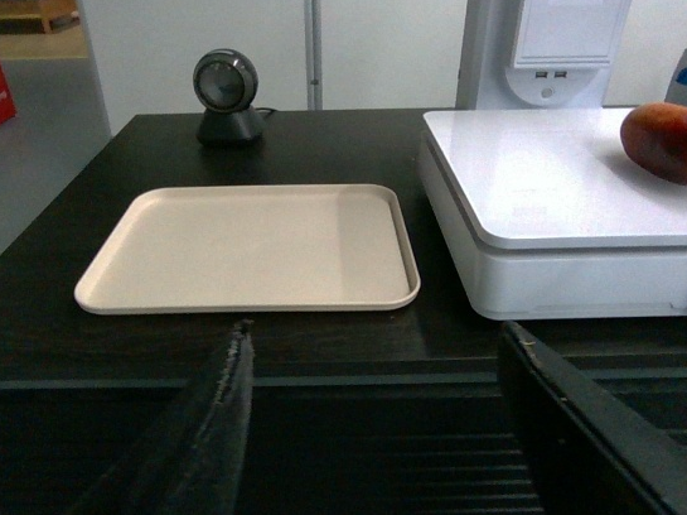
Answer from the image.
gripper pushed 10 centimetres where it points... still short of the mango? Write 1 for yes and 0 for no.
1

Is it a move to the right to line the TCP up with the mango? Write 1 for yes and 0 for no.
1

